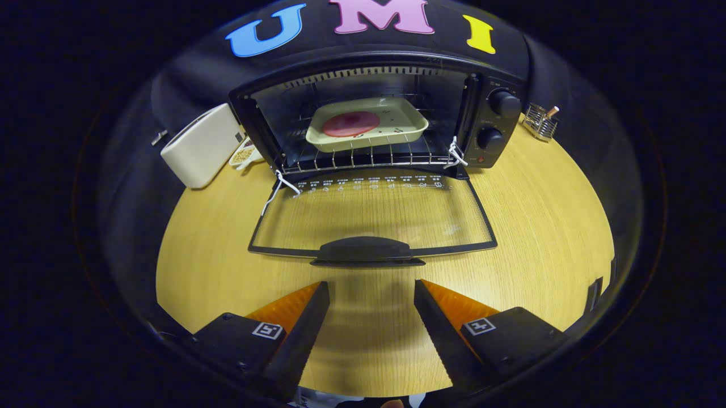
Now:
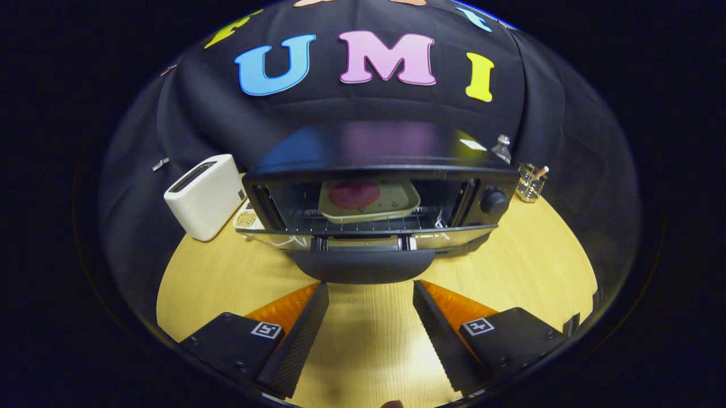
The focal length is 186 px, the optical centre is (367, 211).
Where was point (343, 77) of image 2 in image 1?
[338, 29]
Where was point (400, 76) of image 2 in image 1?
[397, 26]
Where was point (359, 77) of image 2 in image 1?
[354, 28]
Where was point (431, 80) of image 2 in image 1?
[429, 30]
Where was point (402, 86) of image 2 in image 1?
[400, 36]
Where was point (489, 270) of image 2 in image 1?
[511, 212]
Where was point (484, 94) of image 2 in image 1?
[489, 45]
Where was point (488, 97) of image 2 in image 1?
[493, 49]
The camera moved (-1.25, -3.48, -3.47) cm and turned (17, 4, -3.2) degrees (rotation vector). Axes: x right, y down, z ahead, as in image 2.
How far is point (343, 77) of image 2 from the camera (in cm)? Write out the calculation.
Same point in image 1: (338, 29)
Lens distortion: too large to triangulate
Estimated depth ≈ 51.7 cm
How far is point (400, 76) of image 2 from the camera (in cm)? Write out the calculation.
Same point in image 1: (397, 26)
Lens distortion: too large to triangulate
Estimated depth ≈ 52.3 cm
